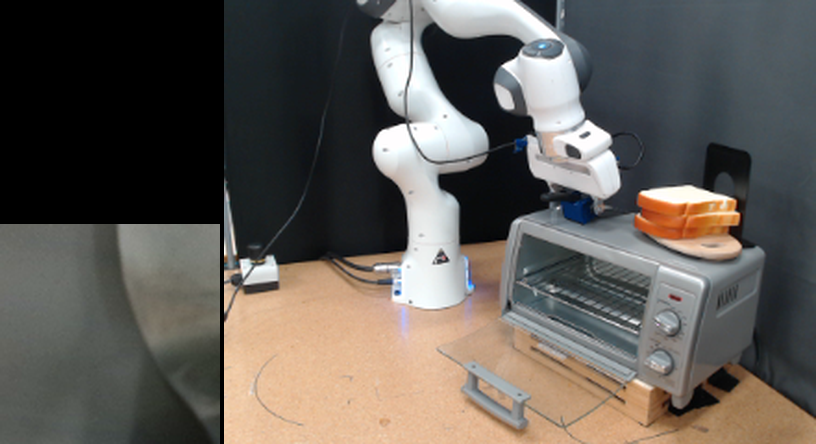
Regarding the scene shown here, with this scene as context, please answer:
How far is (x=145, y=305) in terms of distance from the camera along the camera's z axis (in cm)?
8.5

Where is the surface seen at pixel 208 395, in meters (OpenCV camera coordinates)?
(0.012, 0.008, 0.080)

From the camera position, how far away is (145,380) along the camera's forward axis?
0.306ft

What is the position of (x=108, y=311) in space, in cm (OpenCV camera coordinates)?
(0.0, -0.3, 9.5)

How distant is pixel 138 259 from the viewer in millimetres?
86

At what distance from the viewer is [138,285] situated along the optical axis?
0.086 metres

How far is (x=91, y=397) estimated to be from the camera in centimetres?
9.4

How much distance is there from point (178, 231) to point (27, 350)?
28mm

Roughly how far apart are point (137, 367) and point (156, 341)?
0.035ft

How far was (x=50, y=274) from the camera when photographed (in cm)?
9.6

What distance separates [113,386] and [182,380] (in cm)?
1.5

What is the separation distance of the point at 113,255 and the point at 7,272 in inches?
0.60

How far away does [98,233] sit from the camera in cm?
9.6

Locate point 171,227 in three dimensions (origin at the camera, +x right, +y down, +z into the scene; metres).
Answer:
(0.008, -0.014, 0.086)

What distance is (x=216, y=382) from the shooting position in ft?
0.265

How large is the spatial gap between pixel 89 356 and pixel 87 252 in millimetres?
15

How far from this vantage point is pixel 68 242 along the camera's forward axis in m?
0.096
